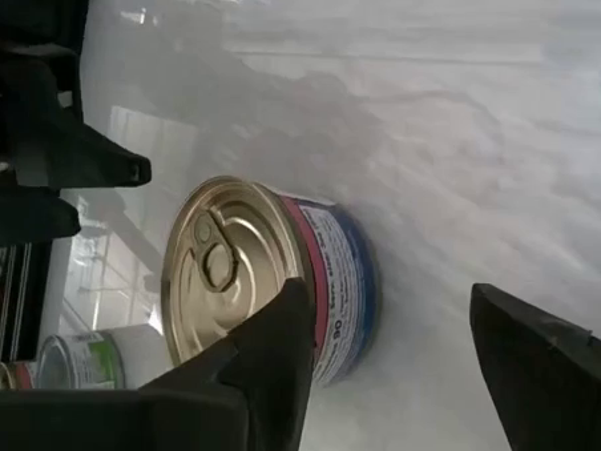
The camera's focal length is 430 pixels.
deeper object, the spot at pixel (368, 361) vs the spot at pixel (483, 177) - the spot at pixel (368, 361)
spatial distance the spot at pixel (65, 124) to the spot at pixel (129, 361) - 180 mm
camera range to the spot at pixel (83, 172) - 225 mm
the spot at pixel (65, 124) depth estimate - 221 mm
